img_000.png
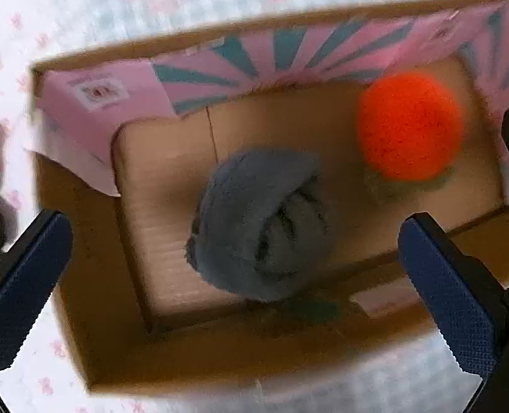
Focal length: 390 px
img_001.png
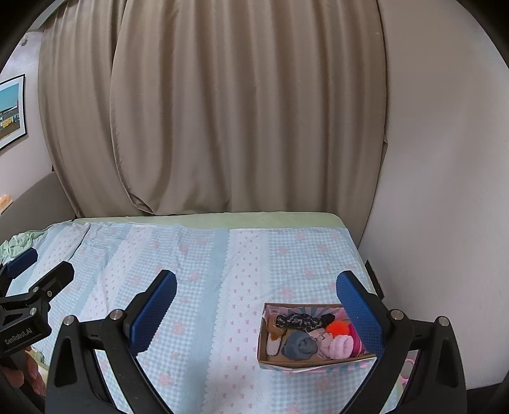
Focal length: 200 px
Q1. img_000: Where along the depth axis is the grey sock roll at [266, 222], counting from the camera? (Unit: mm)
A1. 207 mm

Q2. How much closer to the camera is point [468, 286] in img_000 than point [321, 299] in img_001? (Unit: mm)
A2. 502 mm

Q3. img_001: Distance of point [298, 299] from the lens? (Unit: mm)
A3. 596 mm

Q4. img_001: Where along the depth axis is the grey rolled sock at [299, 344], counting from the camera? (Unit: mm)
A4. 409 mm

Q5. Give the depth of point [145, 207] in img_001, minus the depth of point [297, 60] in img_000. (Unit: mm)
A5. 799 mm

